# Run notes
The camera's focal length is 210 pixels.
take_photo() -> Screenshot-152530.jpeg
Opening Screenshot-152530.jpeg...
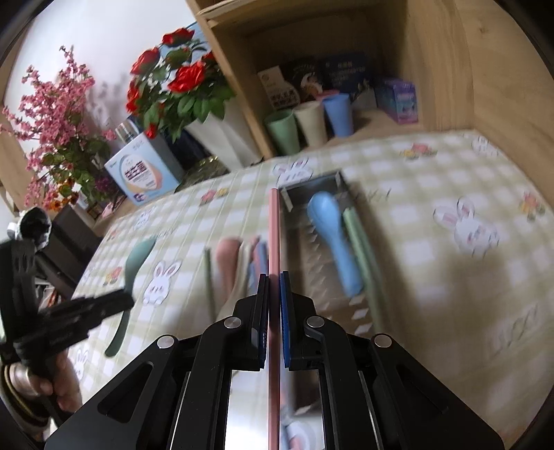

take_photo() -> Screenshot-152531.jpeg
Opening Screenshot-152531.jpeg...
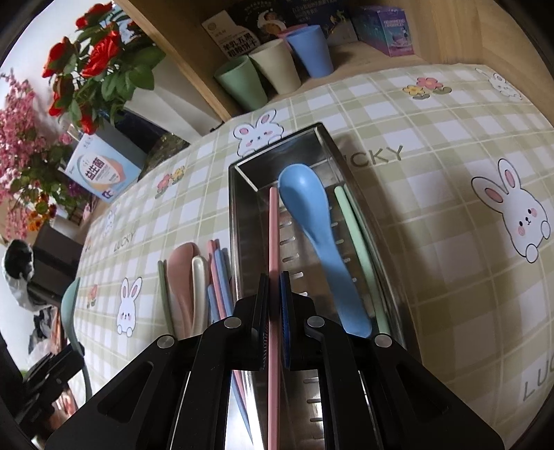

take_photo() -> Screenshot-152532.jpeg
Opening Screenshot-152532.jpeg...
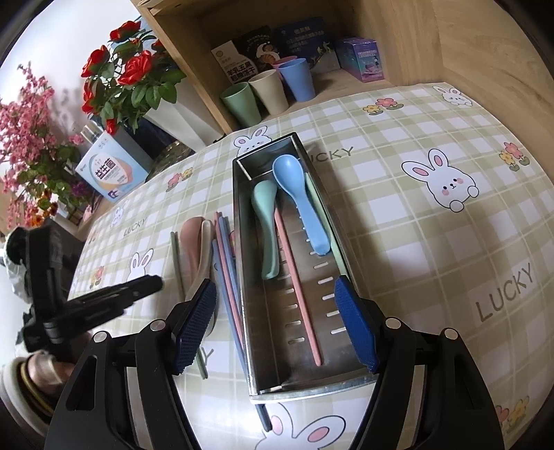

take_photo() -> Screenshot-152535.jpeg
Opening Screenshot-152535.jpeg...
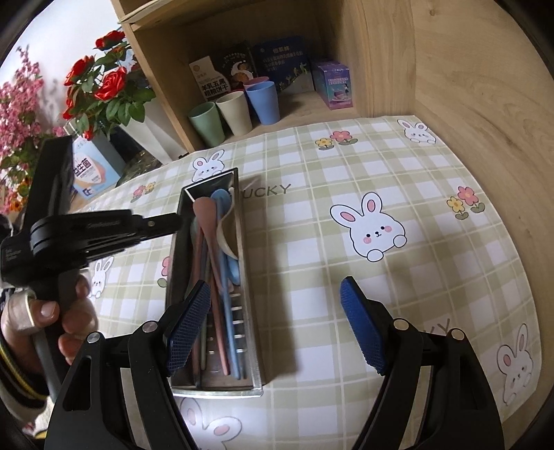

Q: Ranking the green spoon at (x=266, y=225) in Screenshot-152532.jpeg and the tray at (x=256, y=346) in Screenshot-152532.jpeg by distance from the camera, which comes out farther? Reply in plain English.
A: The green spoon is more distant.
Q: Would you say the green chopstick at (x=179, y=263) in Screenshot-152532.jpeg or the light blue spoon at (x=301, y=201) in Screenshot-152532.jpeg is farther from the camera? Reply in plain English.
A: The green chopstick is deeper.
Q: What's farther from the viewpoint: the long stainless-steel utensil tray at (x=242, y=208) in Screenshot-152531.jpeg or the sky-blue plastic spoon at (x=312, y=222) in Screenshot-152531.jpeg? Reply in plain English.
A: Looks like the long stainless-steel utensil tray.
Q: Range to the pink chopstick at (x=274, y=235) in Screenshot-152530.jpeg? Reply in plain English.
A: Estimated at 14.1 cm.
